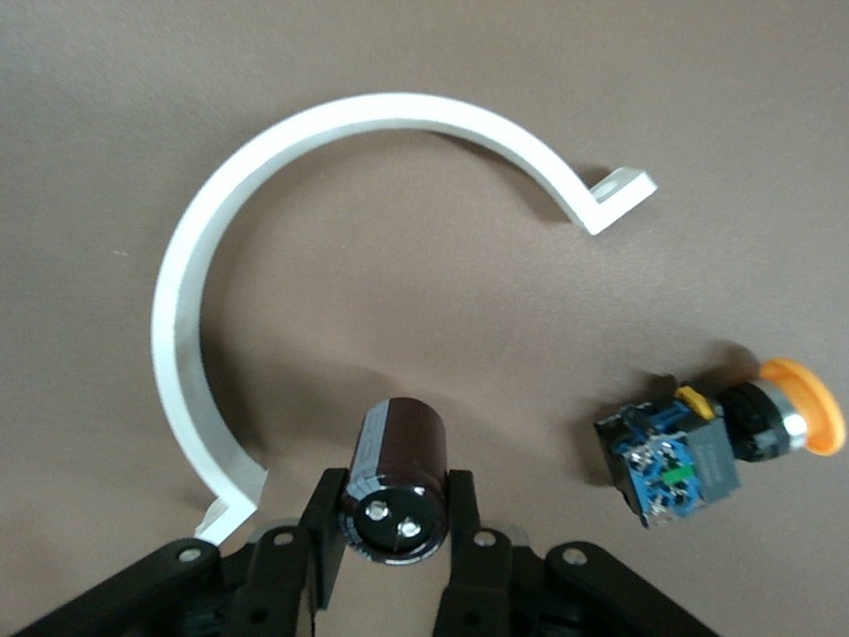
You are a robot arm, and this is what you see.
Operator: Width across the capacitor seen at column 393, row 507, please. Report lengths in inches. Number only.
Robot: 1.1
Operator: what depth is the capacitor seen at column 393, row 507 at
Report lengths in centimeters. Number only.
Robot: 13.5
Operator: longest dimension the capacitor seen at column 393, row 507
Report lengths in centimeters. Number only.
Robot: 5.0
